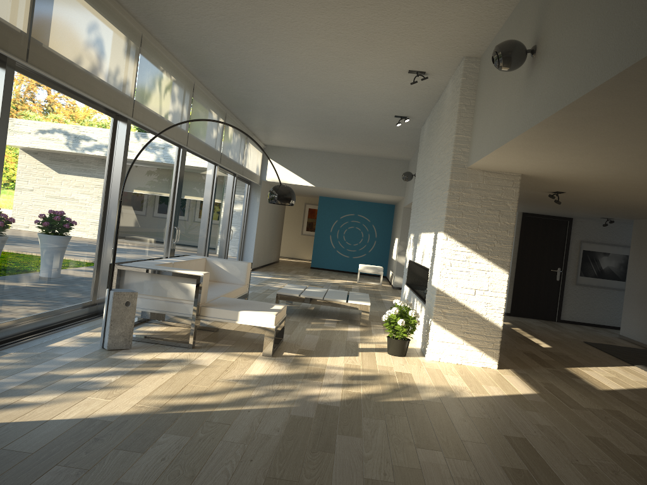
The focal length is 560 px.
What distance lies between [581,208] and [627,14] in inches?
256

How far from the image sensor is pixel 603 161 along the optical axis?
4348 millimetres

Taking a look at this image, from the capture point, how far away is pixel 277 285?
11014 millimetres

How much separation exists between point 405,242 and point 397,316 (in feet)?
25.4

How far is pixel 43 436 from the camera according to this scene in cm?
272

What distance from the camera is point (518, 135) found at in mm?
3791

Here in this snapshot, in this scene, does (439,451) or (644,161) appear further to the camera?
(644,161)

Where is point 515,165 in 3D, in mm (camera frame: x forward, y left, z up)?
(5078, -1744, 630)

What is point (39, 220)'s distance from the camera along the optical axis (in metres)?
4.67

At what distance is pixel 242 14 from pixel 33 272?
9.60 ft

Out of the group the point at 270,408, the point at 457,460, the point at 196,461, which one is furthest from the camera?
the point at 270,408

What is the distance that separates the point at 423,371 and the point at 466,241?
137 centimetres

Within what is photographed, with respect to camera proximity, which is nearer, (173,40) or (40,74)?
(40,74)

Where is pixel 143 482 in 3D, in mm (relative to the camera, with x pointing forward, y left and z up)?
(2385, 765, -1052)

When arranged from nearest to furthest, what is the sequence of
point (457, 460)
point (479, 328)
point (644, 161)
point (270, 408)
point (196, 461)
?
point (196, 461) < point (457, 460) < point (270, 408) < point (644, 161) < point (479, 328)

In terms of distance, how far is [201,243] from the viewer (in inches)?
368

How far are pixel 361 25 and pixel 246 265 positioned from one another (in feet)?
10.5

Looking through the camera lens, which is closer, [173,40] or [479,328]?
[479,328]

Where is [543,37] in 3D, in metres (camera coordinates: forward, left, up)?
(3.49, -1.37, 1.23)

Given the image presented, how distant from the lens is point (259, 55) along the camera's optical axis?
6.38 metres

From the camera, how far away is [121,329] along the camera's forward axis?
14.9ft

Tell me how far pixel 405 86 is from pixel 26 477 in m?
5.86

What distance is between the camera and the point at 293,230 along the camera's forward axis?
20735mm
